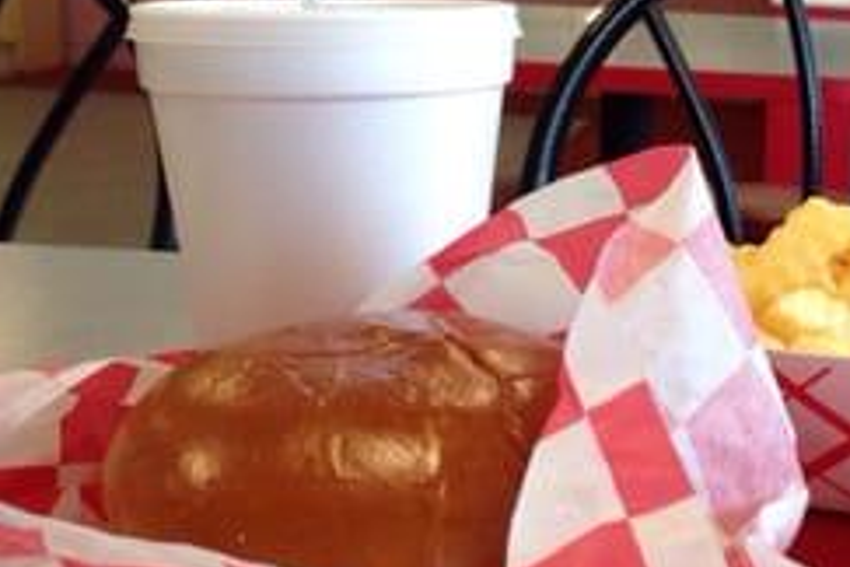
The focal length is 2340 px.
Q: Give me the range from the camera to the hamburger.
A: 51.5 cm.
